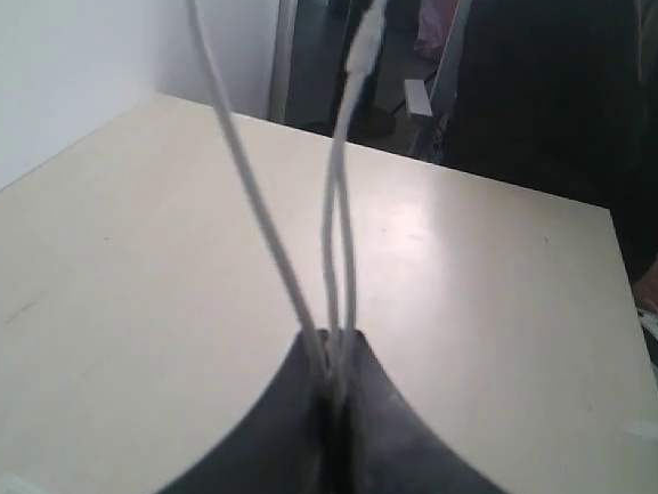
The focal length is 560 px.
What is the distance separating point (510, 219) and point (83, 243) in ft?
1.676

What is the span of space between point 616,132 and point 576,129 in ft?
0.180

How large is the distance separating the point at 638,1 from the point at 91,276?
2.566 ft

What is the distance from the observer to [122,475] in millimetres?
392

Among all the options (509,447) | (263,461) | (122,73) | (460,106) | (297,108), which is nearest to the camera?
(263,461)

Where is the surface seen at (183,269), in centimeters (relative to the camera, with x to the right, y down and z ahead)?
(-14.6, 2.3, 56.3)

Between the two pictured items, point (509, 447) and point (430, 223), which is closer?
point (509, 447)

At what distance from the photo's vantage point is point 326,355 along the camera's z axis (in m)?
0.103

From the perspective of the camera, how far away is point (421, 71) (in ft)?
10.534

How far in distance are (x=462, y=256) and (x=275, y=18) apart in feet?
2.957

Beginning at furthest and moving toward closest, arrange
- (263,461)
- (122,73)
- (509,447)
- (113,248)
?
(122,73)
(113,248)
(509,447)
(263,461)

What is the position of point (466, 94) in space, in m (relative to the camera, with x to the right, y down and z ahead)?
(0.244, -0.270, 0.983)

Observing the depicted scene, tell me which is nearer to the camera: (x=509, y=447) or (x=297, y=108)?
(x=509, y=447)

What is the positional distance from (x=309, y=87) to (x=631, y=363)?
241.8cm

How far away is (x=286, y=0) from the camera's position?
129.2 cm

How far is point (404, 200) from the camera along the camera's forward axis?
2.402 ft

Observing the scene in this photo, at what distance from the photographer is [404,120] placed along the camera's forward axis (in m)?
2.664

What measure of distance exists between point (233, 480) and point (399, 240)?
601 mm

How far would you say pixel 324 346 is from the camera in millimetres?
107

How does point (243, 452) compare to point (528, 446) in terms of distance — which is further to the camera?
point (528, 446)

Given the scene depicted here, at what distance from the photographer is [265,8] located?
1219mm

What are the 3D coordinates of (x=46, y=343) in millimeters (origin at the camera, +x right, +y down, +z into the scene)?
(-232, 79, 469)

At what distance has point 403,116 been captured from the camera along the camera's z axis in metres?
2.698
